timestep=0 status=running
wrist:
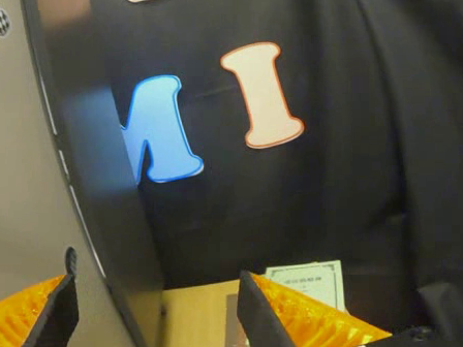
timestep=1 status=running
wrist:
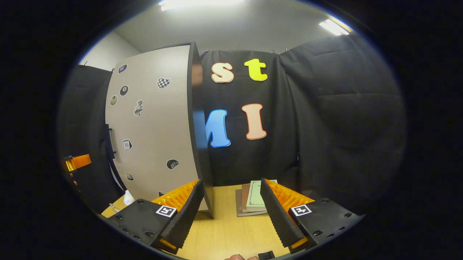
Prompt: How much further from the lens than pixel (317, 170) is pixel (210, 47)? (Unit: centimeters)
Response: Taking pixel (317, 170) as the reference, pixel (210, 47) is farther away by 28.1 cm.

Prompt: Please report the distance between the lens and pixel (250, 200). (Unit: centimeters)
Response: The z-distance from the camera to pixel (250, 200) is 48.5 cm.

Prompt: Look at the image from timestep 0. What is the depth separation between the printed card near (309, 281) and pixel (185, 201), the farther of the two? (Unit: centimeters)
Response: Behind the printed card near (309, 281), at a greater camera distance, sits pixel (185, 201), by 25.8 cm.

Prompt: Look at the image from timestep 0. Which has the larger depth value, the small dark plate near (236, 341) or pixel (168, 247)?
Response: Looking at the small dark plate near (236, 341) and pixel (168, 247), the one further back is pixel (168, 247).

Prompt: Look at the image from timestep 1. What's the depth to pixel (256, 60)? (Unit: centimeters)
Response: The z-distance from the camera to pixel (256, 60) is 96.2 cm.

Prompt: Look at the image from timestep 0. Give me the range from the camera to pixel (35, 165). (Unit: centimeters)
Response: From the lens, pixel (35, 165) is about 28.1 cm away.

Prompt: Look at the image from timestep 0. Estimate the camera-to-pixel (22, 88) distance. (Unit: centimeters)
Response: The distance from the camera to pixel (22, 88) is 27.1 cm.

